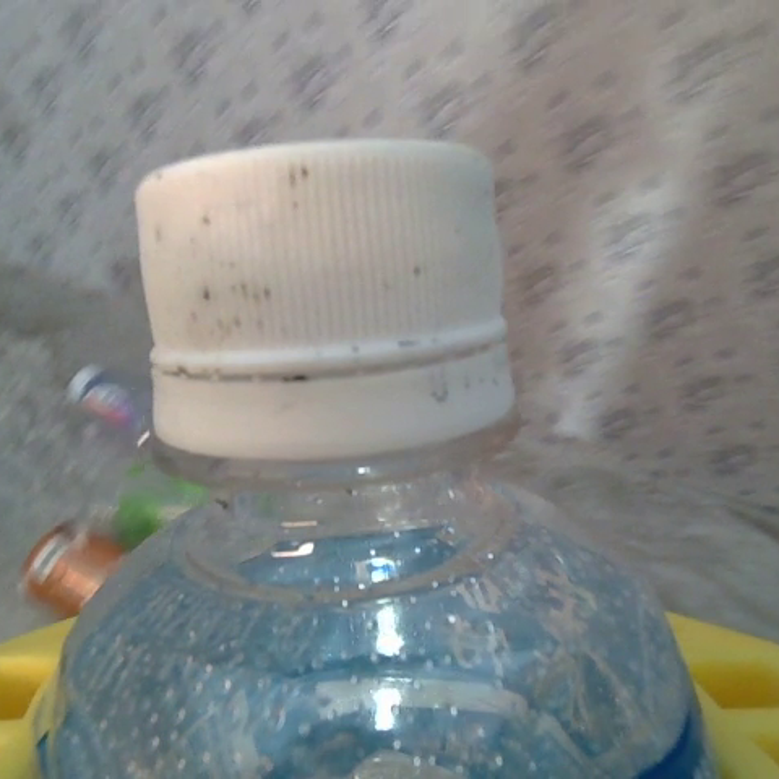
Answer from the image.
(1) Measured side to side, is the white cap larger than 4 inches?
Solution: no
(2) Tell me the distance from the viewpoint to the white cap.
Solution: approximately 3.0 inches
